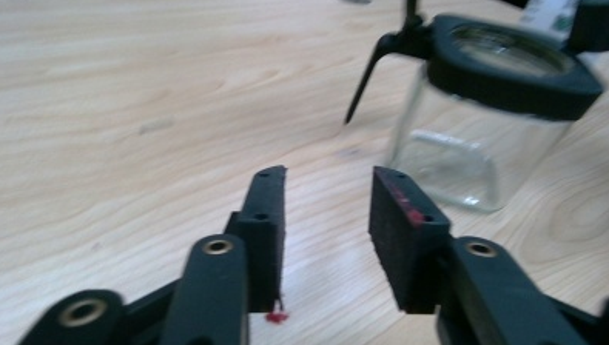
The surface at (421, 278) is less than 1 inch from camera, true? no
Please estimate how far the surface at (472, 207) lies from the surface at (17, 262). Answer in inches. 9.0 inches
Tell me how far into the scene the surface at (23, 193) sits, measured from the camera. Answer in inches. 6.5 inches
What's the distance to the surface at (472, 207) from the camera position, in inches? 7.6 inches
Depth reading at the surface at (51, 228), in inches? 6.0 inches
